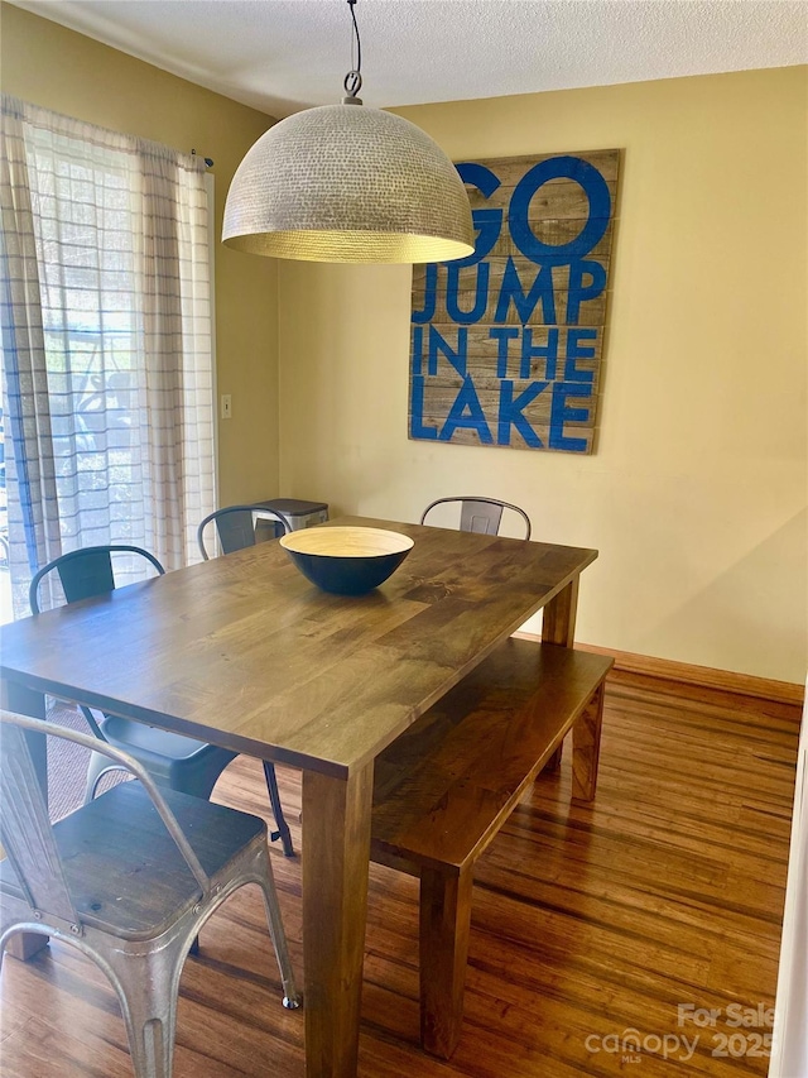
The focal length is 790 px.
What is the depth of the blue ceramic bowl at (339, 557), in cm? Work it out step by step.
Endpoints: (280, 545), (414, 545)
True size ≈ 34.3 cm
Size in the image = 414 - 280 = 134 px
Distance from the camera = focal length * true size / size in the image = 790 * 34.3 / 134 = 202.2 cm
